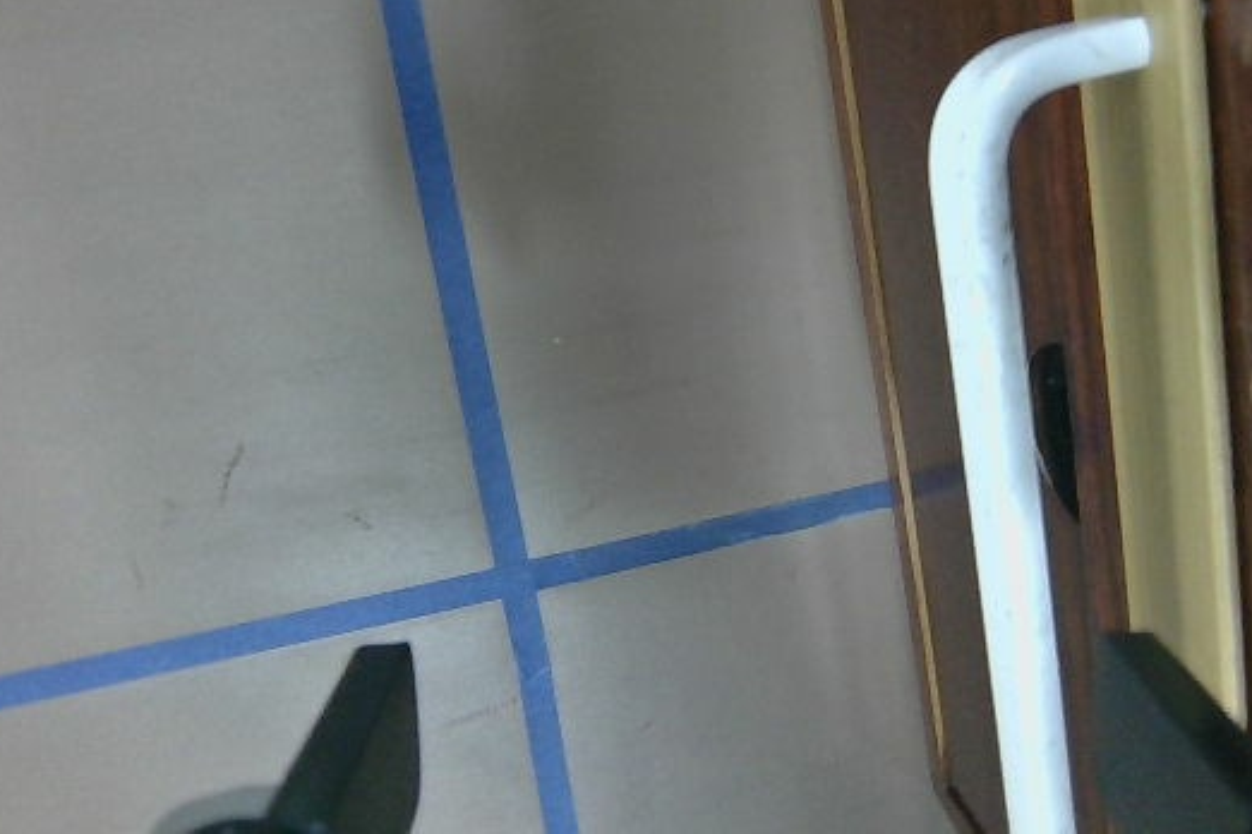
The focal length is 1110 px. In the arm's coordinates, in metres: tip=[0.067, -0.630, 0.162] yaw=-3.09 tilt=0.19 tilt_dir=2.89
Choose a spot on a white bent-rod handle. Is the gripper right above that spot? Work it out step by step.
White bent-rod handle: pixel (979, 406)
Going straight down, the gripper lands at: (602, 369)
Offset right in the image ≈ 0.040 m
Offset up in the image ≈ 0.032 m, after correcting for the viewing angle (in raw pixels, the point is below the landing spot)
Image right, in the arm's axes = (cos(yaw), sin(yaw)) = (cos(-3.09), sin(-3.09)) = (-0.999, -0.052)
Image up, in the arm's axes = (-sin(yaw), cos(yaw)) = (0.052, -0.999)
Move = offset right × image right + offset up × image up = 0.040 × (-0.999, -0.052) + 0.032 × (0.052, -0.999) = (-0.038, -0.034) m
Goal = tip + move = (0.067, -0.630) + (-0.038, -0.034) = (0.029, -0.664) m
Length of the move = √((-0.038)² + (-0.034)²) = 0.051 m
Lined up (within 0.02 m)? 0.051 ≥ 0.02, so no
